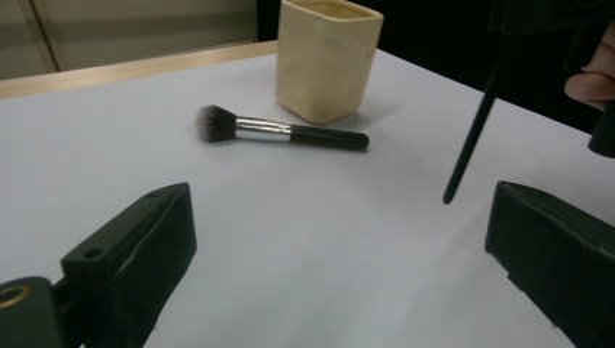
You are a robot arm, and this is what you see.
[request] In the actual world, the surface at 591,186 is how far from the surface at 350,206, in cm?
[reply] 27.2 cm
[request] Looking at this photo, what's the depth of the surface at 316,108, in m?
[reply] 0.322 m
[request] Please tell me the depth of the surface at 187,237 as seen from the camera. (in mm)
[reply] 85 mm
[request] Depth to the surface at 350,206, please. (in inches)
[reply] 9.9 in
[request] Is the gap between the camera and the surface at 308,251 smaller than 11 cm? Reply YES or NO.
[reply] NO
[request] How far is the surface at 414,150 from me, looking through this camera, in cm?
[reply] 33.1 cm
